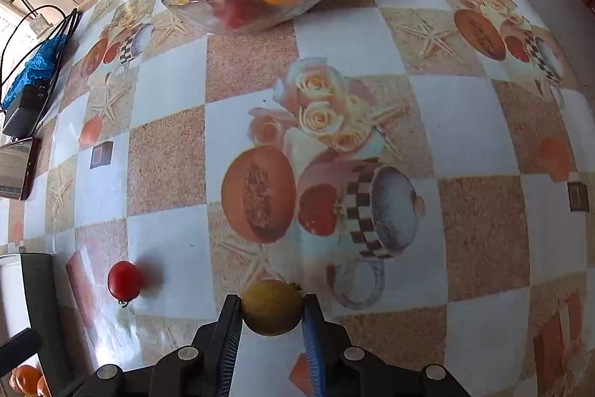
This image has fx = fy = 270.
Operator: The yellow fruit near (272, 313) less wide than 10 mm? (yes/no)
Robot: No.
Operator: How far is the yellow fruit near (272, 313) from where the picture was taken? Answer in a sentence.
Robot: The yellow fruit near (272, 313) sits 11 cm from the camera.
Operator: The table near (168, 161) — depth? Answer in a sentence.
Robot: The table near (168, 161) lies at roughly 16 cm from the camera.
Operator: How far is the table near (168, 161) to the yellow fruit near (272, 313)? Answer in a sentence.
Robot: The straight-line distance between the table near (168, 161) and the yellow fruit near (272, 313) is 11 cm.
